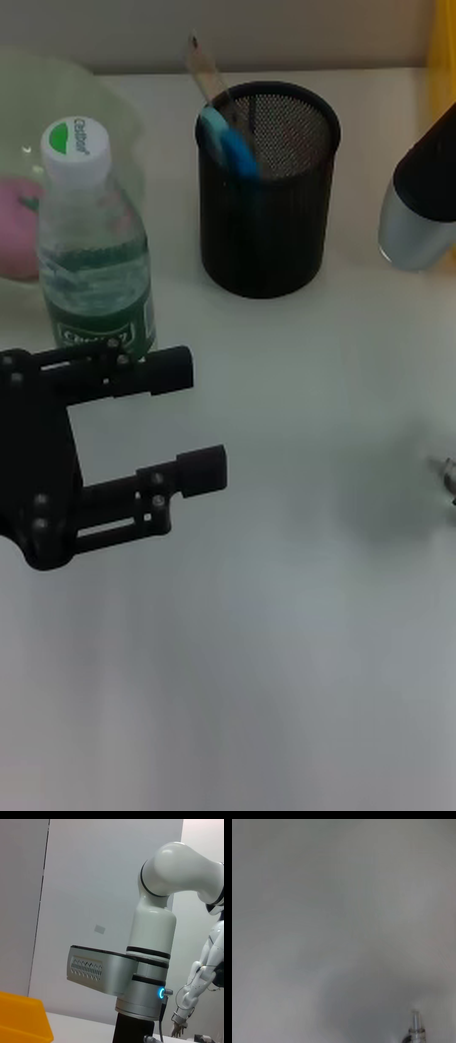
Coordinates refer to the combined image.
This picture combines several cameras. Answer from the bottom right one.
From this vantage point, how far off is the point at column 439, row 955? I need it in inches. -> 7.8 in
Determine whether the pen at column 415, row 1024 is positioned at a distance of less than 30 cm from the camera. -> yes
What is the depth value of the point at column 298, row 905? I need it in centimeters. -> 20.7 cm
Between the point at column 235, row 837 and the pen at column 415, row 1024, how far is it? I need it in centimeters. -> 18.9 cm
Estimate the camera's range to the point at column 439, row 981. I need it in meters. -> 0.196 m
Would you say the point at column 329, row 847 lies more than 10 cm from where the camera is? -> yes
